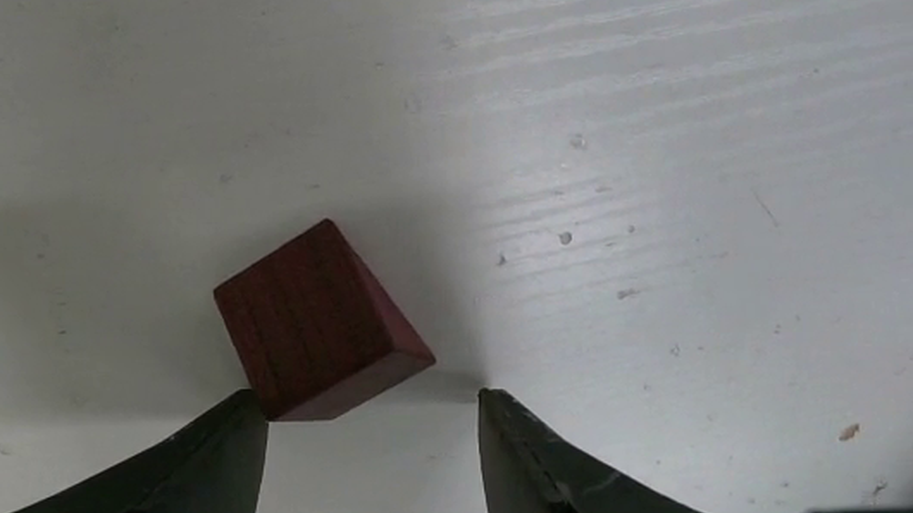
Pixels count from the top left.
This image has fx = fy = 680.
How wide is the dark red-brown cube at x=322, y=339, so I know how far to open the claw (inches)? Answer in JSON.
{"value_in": 1.3}
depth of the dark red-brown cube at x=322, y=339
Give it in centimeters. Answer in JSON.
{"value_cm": 12.9}
